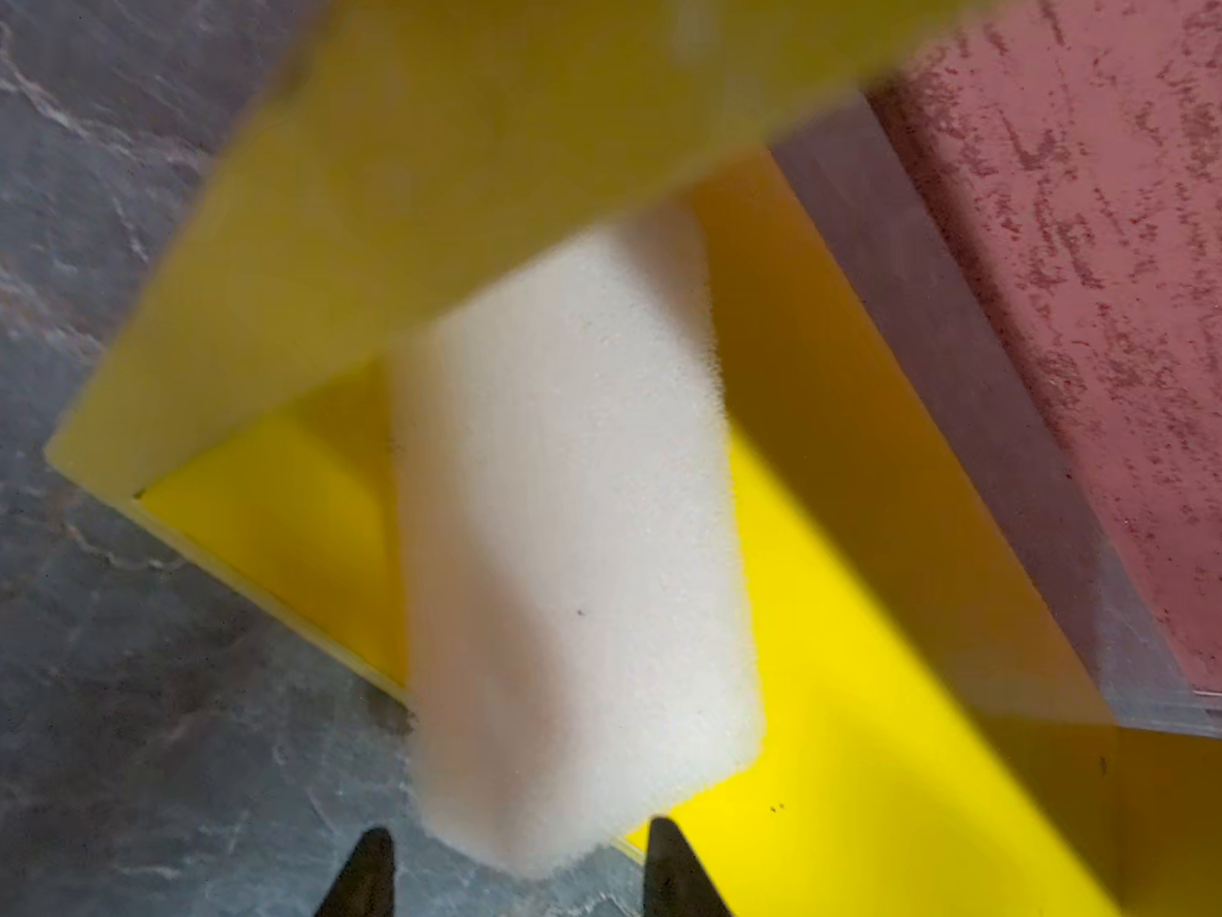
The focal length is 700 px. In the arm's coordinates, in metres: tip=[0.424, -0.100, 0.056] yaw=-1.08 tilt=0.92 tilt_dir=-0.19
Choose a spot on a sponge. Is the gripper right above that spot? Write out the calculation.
Sponge: at (585, 693)
Going straight down, the gripper lands at: (355, 795)
Offset right in the picture ≈ 0.020 m
Offset up in the picture ≈ 0.019 m
Picture right, in the arm's axes = (cos(yaw), sin(yaw)) = (cos(-1.08), sin(-1.08)) = (0.471, -0.882)
Picture up, in the arm's axes = (-sin(yaw), cos(yaw)) = (0.882, 0.471)
Move = offset right · picture right + offset up · picture up = 0.020 · (0.471, -0.882) + 0.019 · (0.882, 0.471) = (0.026, -0.009) m
New position = tip + move = (0.424, -0.100) + (0.026, -0.009) = (0.450, -0.109) m
Length of the move = √(0.026² + (-0.009)²) = 0.028 m
Lined up (within 0.02 m)? 0.028 ≥ 0.02, so no
